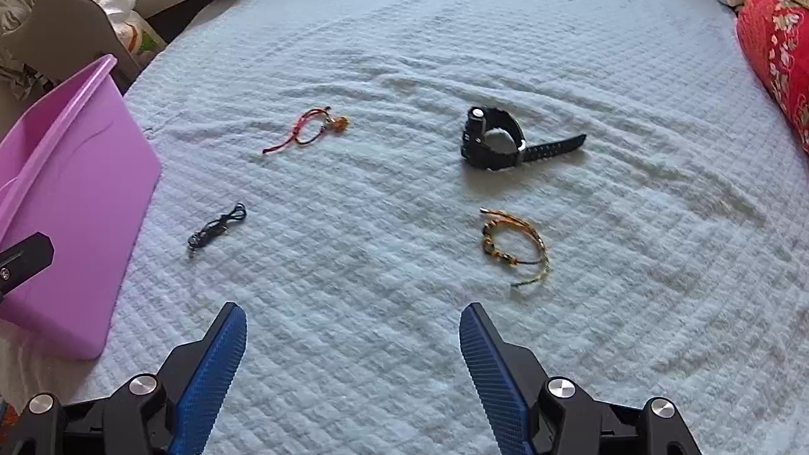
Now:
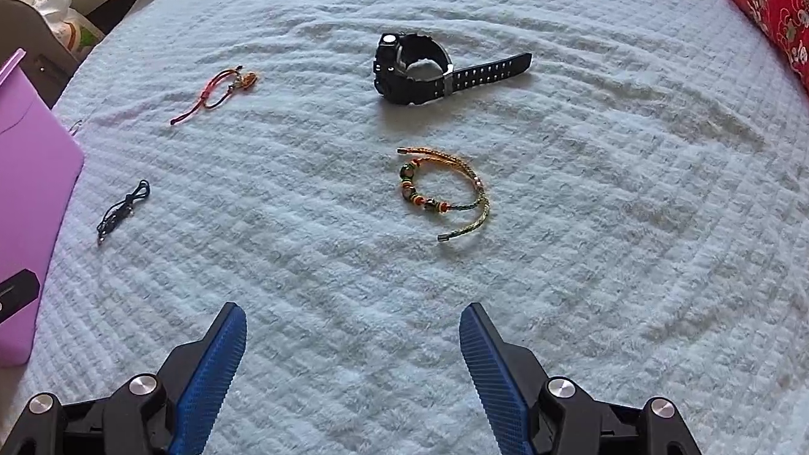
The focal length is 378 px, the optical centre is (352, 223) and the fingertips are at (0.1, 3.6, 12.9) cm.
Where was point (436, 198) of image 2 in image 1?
[509, 253]
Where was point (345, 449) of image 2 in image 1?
[433, 442]
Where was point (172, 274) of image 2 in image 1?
[277, 294]
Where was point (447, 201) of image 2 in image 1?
[517, 256]
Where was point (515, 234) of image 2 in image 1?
[565, 286]
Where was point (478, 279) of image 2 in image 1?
[538, 318]
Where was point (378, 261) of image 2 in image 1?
[463, 299]
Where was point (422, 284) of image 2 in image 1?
[497, 319]
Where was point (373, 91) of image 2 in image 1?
[456, 153]
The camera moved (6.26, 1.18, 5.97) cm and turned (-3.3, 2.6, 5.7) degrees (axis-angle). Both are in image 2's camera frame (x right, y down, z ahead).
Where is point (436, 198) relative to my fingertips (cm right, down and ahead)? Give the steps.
Match in image 1: (509, 253)
Lens distortion: too large to triangulate
Depth ≈ 23.9 cm
Right of the camera = (x - centre x) * depth / focal length = (436 - 352) * 23.9 / 378 = 5.3 cm
Down from the camera = (y - centre y) * depth / focal length = (198 - 223) * 23.9 / 378 = -1.6 cm
From the fingertips = (right, down, depth) - fingertips = (5.3, -1.6, 23.9) - (0.1, 3.6, 12.9) = (5.2, -5.2, 11.0) cm
Between the fingers? no
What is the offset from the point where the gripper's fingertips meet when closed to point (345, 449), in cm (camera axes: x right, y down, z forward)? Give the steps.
Match in image 1: (433, 442)
Lens distortion: too large to triangulate
Depth ≈ 17.3 cm
Right of the camera ≈ -0.4 cm
Down from the camera ≈ 11.9 cm
From the fingertips = (right, down, depth) - fingertips = (-0.4, 11.9, 17.3) - (0.1, 3.6, 12.9) = (-0.5, 8.3, 4.4) cm
Between the fingers? no
